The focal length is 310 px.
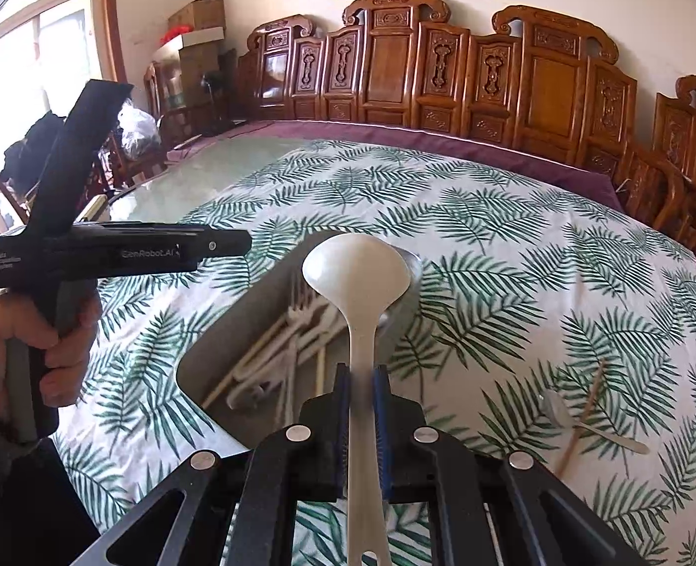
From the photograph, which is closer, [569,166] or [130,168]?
[569,166]

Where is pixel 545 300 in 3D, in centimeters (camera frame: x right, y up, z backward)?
(21.5, -1.6, -28.5)

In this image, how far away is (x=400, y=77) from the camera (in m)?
1.114

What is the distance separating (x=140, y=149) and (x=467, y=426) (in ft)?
6.511

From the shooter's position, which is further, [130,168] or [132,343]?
[130,168]

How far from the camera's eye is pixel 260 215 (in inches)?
18.10

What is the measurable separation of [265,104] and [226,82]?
0.353 m

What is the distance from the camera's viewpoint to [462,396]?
0.222 meters

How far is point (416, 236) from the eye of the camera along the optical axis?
15.16 inches

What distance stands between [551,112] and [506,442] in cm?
120.2

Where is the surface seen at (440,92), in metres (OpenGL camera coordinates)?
(0.370, 0.795, -1.056)

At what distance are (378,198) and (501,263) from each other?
21.7cm

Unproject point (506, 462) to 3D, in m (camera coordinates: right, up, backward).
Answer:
(0.041, -0.047, -0.062)

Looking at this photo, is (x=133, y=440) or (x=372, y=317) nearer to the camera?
(x=372, y=317)

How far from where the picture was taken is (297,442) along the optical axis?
0.245 ft

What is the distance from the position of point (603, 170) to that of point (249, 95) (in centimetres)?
190.7

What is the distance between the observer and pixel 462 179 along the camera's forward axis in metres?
0.511

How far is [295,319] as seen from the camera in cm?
27.5

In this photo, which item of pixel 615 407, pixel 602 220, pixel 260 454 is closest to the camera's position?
pixel 260 454

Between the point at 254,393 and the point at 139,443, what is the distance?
0.128m

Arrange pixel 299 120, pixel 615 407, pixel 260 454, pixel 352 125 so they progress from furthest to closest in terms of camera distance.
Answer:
pixel 299 120 → pixel 352 125 → pixel 615 407 → pixel 260 454

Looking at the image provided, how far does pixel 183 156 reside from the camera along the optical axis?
4.233 feet

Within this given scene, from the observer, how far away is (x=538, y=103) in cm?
85.7
